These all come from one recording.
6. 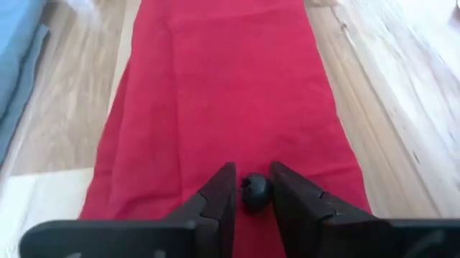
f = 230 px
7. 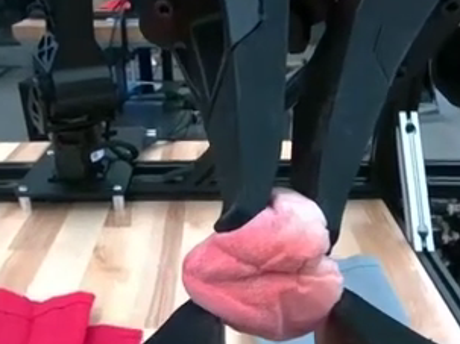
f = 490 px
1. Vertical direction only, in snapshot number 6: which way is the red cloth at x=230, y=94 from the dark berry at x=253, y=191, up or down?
Up.
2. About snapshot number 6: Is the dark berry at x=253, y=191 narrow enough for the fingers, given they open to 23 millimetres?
Yes.
